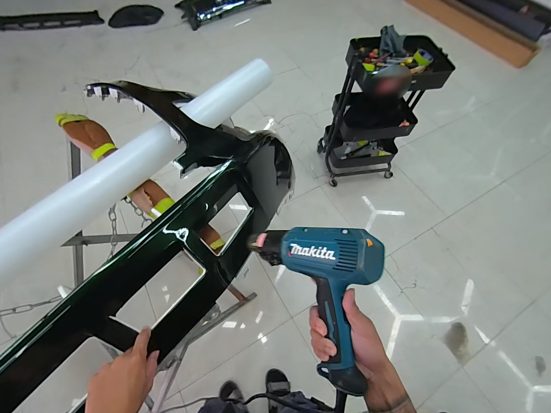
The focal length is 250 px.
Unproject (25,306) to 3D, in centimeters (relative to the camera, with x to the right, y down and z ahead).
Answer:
(-59.1, 23.6, 59.1)

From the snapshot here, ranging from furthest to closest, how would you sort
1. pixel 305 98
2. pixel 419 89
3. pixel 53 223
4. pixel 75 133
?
pixel 305 98, pixel 419 89, pixel 75 133, pixel 53 223

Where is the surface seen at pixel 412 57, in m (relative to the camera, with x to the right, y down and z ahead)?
(0.649, -0.706, 1.181)

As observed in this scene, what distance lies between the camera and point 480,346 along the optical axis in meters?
1.246

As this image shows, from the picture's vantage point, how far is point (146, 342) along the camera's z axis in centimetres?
39.5

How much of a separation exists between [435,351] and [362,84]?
4.408 feet

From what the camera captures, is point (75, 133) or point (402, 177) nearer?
point (75, 133)

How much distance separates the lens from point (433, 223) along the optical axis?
1672 mm

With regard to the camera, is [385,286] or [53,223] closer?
[53,223]

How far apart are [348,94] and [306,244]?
112.9 centimetres

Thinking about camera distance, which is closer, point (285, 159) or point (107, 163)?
point (107, 163)

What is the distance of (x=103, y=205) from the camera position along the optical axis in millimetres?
557

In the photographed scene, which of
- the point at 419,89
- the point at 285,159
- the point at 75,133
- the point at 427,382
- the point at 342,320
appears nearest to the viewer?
the point at 342,320

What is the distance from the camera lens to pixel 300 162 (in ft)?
5.932

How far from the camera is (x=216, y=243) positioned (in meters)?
0.514

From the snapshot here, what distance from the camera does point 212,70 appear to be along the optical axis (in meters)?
2.387

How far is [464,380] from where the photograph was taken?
1.188 meters

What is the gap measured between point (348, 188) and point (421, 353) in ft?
3.427

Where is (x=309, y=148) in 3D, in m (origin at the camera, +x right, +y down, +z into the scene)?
(0.251, -0.433, 1.848)

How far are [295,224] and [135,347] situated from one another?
1.258 meters

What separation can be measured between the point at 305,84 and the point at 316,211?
1258 mm

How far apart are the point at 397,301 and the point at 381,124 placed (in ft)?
3.145
